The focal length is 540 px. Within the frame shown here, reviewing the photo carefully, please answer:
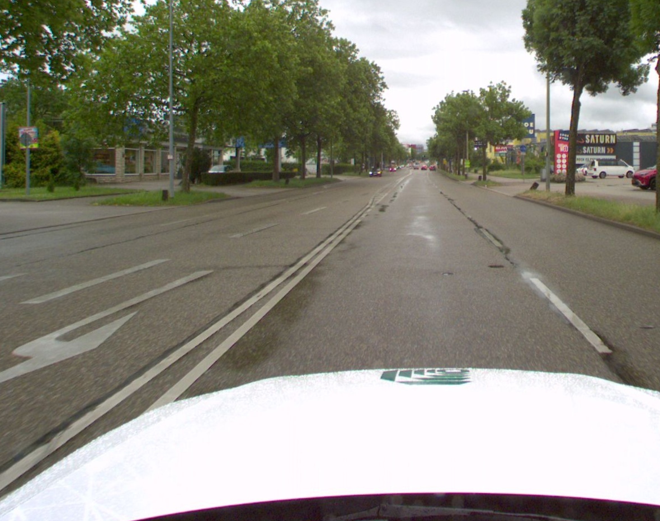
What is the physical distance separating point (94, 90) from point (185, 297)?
85.1 ft

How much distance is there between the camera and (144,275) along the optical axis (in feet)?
28.3

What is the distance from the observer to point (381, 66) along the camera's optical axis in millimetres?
56628

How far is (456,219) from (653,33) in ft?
23.4

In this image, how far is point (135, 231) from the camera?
15307 millimetres

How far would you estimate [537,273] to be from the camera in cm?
730

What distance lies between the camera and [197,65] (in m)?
26.3

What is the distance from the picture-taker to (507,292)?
6404 millimetres

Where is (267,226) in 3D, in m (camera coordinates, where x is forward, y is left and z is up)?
(14.90, 1.56, 0.92)

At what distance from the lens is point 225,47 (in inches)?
1074

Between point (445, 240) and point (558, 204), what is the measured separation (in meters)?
9.01

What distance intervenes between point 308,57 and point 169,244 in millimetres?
31516

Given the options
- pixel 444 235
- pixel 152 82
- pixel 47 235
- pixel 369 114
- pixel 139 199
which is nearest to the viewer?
pixel 444 235

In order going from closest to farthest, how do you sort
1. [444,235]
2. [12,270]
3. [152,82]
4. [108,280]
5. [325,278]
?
[325,278] < [108,280] < [12,270] < [444,235] < [152,82]

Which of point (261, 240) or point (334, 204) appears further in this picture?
point (334, 204)

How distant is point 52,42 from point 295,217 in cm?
825

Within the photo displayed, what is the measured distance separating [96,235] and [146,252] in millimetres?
4459

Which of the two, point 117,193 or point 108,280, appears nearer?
point 108,280

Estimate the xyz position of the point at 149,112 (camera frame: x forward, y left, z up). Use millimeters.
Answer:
(31525, 9904, 8295)

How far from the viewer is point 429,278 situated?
7.37 m

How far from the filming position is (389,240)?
11215 mm

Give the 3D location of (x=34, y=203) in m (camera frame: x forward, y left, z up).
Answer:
(24.93, 12.04, 2.55)

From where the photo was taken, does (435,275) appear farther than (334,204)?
No
